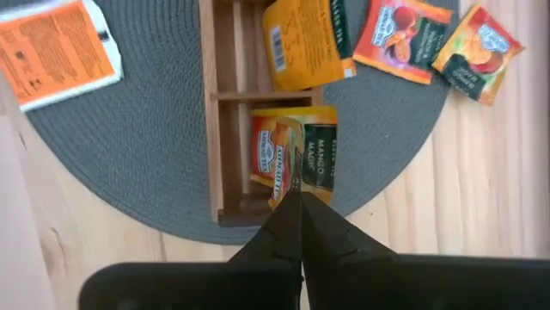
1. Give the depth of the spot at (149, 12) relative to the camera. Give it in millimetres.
212
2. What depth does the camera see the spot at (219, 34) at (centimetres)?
20.7
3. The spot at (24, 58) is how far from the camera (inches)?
7.8
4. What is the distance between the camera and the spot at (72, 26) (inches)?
7.9
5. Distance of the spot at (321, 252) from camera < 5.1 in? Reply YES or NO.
YES.
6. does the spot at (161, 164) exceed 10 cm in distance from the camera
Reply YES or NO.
YES.
